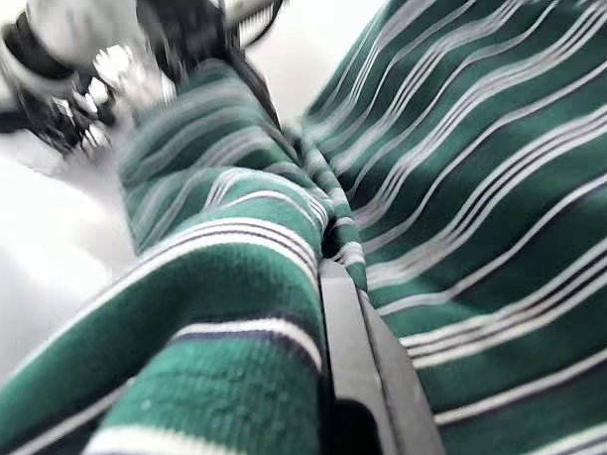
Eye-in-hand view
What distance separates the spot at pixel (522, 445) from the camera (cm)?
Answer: about 8.9 centimeters
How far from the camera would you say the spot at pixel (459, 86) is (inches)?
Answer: about 6.4 inches
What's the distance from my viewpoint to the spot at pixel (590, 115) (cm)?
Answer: about 12.8 centimeters
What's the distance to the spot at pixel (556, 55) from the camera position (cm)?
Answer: about 14.3 centimeters
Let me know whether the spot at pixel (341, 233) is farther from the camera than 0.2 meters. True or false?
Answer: false
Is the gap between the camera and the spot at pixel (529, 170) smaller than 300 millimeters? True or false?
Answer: true
